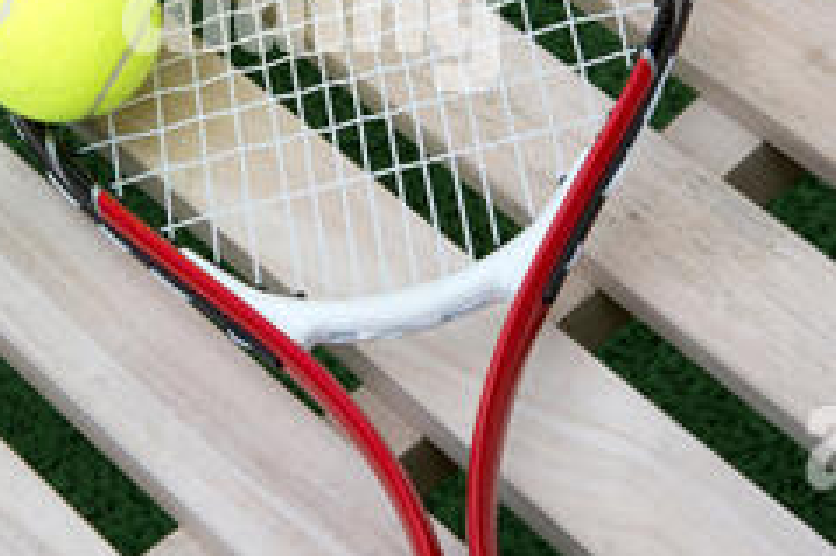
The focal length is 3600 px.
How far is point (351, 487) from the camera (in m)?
1.21
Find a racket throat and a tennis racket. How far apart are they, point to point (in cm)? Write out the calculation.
Racket throat: at (404, 298), depth ≈ 117.5 cm
Tennis racket: at (424, 85), depth ≈ 125.8 cm
Offset across the image ≈ 6.9 cm
Depth offset = 125.8 - 117.5 = 8.3 cm
Distance = √(offset across the image² + depth offset²) = √(6.9² + 8.3²) = 10.8 cm
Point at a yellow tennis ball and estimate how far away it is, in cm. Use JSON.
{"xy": [61, 26], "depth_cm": 121.5}
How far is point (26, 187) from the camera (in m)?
1.28
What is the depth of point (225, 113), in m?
1.26
